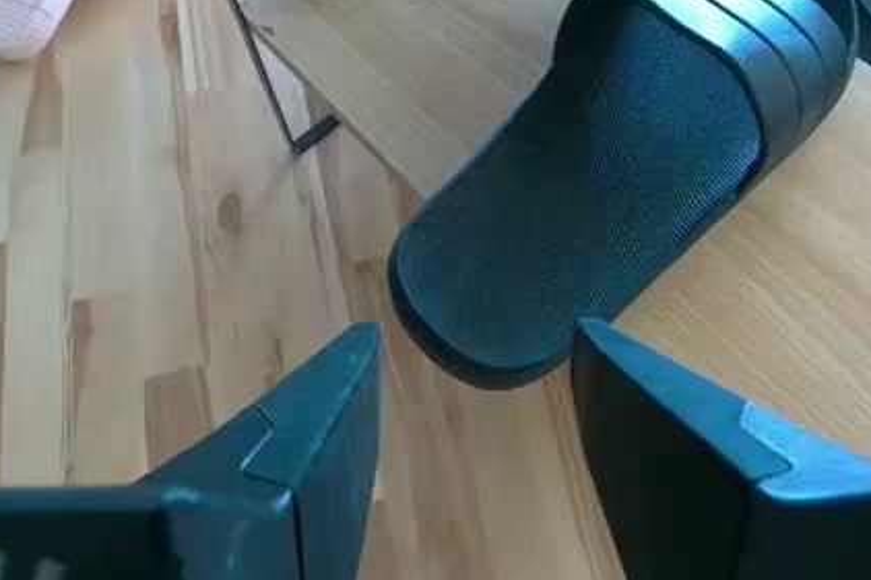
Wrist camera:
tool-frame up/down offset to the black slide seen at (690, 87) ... Up: 2.0 cm.
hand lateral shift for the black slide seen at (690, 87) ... Right: 8.7 cm.
